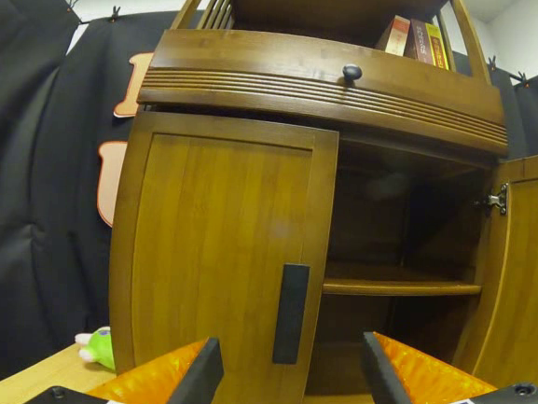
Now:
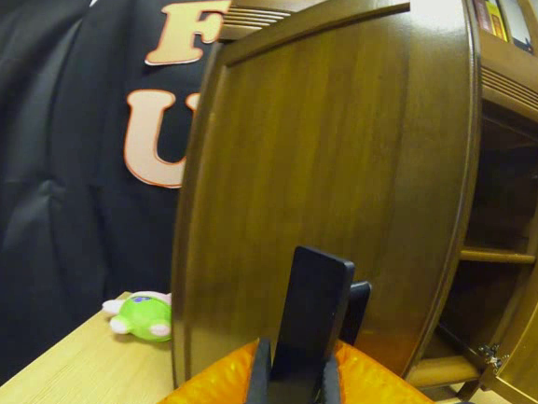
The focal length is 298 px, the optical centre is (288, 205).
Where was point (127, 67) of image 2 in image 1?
[99, 118]
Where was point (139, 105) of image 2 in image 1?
[109, 156]
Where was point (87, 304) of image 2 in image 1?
[67, 339]
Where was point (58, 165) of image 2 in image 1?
[38, 211]
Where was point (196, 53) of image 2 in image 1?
hidden
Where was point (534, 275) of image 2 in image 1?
[482, 306]
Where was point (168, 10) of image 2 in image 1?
[134, 61]
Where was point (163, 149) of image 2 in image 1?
hidden
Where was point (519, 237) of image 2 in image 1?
[467, 267]
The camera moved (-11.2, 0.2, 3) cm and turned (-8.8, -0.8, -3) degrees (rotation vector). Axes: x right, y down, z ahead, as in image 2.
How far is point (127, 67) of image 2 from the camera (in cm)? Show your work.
Match in image 1: (99, 118)
Lens distortion: too large to triangulate
Estimated depth ~ 75.8 cm
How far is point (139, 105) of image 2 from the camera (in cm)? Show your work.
Match in image 1: (109, 156)
Lens distortion: too large to triangulate
Estimated depth ~ 76.1 cm
